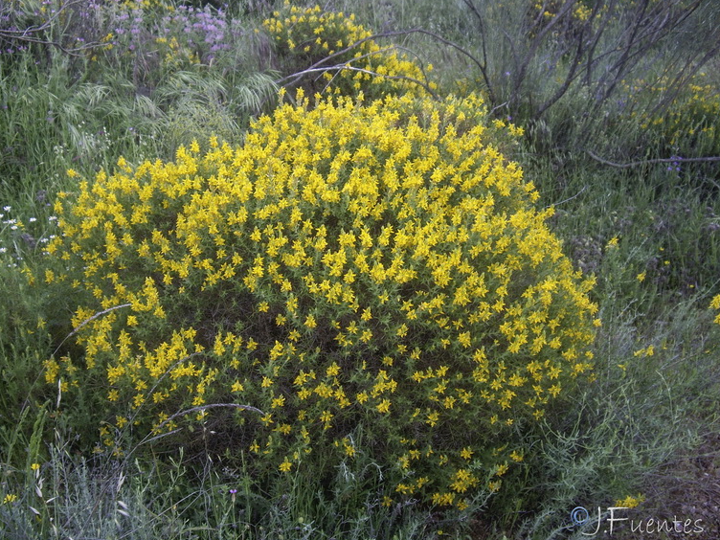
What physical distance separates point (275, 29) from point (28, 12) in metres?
1.75

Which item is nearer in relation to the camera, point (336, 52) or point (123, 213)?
point (123, 213)

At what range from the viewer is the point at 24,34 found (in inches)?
197

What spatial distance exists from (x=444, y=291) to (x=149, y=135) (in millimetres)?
2953

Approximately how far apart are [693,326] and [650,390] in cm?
87

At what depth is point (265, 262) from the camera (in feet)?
8.29

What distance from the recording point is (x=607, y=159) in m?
5.11

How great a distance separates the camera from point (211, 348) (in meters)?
2.57

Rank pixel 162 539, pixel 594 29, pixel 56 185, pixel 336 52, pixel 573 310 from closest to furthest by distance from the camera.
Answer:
pixel 162 539, pixel 573 310, pixel 56 185, pixel 336 52, pixel 594 29

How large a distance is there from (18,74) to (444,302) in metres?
3.78

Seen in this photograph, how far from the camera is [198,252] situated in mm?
2542

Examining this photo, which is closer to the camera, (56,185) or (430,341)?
(430,341)

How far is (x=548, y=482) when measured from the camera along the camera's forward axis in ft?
8.72

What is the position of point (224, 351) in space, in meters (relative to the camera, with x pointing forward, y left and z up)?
(2.46, 0.45, -0.27)

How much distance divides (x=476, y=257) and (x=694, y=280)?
2.31 meters

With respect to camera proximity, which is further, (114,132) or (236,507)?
(114,132)

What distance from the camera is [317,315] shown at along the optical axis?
8.00ft

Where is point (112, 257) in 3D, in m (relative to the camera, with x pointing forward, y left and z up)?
(2.76, 0.92, 0.05)

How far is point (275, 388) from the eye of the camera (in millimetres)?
2469

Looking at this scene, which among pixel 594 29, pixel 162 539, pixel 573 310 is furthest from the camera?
pixel 594 29

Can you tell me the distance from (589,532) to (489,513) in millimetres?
347

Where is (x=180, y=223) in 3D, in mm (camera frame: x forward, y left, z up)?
(2606, 629, 163)

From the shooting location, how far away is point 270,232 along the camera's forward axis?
2.47 m
